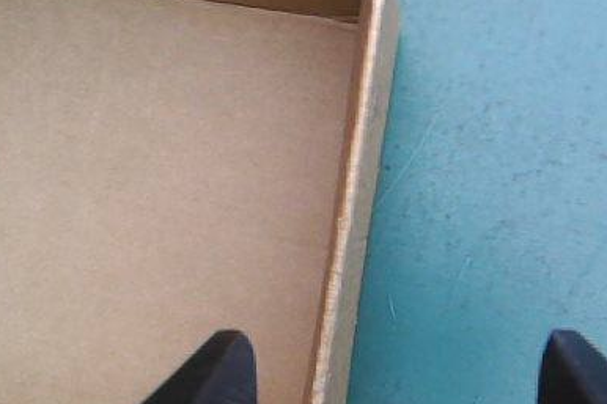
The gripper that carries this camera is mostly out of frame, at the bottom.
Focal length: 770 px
Q1. Robot, how far forward along the gripper's axis is the box at pixel column 118, row 157 from your fingertips, in centimetres? Digits only.
A1. 20.1

Q2. Does the end effector need a leftward or rightward shift to align with the box at pixel column 118, row 157?
A2. left

